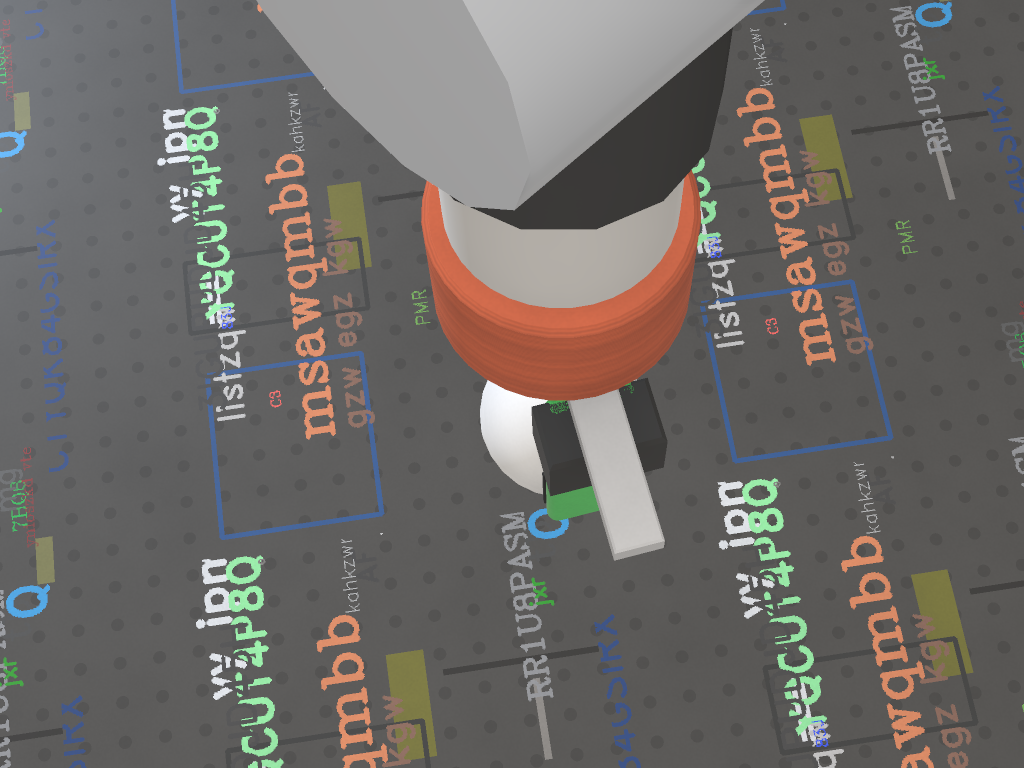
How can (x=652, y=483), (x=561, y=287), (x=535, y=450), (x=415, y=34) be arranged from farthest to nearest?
(x=652, y=483)
(x=535, y=450)
(x=561, y=287)
(x=415, y=34)

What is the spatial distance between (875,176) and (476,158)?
0.40 metres

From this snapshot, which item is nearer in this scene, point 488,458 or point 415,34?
point 415,34

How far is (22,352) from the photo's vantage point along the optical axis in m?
0.60

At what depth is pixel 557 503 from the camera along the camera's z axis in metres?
0.43

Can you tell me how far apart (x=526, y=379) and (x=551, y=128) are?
0.15 m

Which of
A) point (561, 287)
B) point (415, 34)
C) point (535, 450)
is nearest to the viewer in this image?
point (415, 34)

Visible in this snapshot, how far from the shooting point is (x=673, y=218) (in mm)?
335

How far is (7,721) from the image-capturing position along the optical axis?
548mm

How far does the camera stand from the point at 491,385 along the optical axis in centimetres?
45.2

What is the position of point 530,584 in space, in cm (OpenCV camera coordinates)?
(0.6, 6.6, 56.2)

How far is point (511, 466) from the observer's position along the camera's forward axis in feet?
1.48

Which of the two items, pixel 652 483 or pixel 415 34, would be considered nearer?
pixel 415 34

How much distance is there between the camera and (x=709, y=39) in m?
0.25

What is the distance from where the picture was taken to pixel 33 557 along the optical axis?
0.57m

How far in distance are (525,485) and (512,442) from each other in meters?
0.02

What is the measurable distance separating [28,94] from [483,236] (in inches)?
14.39

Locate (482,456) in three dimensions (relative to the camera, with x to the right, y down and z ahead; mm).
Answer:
(-10, 25, 579)

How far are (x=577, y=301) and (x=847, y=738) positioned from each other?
258 mm

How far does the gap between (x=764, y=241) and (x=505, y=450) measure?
7.72 inches

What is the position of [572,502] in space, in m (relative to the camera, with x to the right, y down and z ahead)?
(0.015, 0.030, 0.436)

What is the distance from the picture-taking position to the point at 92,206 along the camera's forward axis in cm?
61.7
